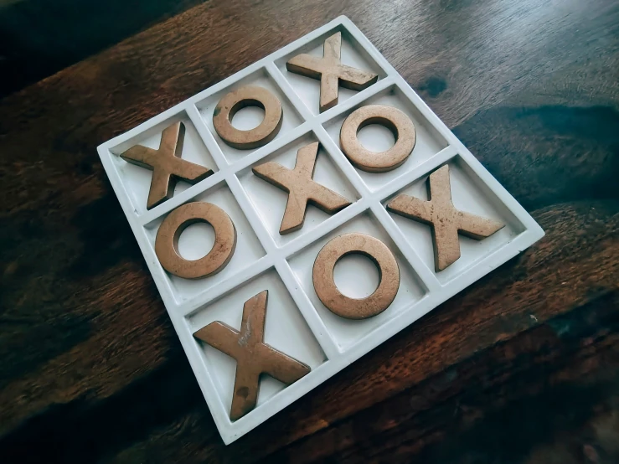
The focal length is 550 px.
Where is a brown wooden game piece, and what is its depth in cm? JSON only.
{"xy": [250, 355], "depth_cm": 29.4}
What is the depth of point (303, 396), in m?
0.295
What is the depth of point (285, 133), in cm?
34.7
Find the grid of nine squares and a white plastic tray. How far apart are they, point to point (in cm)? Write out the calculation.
Grid of nine squares: at (324, 229), depth ≈ 31.4 cm
White plastic tray: at (302, 244), depth ≈ 31.2 cm
Offset in the image plane ≈ 1.5 cm
Depth offset = 31.4 − 31.2 = 0.2 cm
Total distance = √(offset in the image plane² + depth offset²) = √(1.5² + 0.2²) = 1.5 cm
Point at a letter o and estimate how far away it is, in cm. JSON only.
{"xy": [332, 288], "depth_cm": 29.9}
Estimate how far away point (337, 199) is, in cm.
32.0
